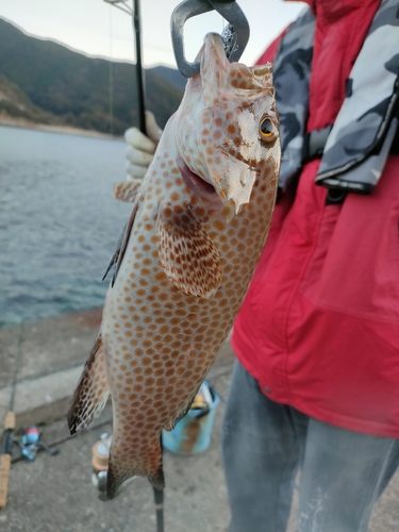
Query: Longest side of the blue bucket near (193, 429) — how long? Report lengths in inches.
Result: Best guess, 9.1 inches.
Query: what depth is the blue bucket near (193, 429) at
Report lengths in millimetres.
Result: Estimated at 1679 millimetres.
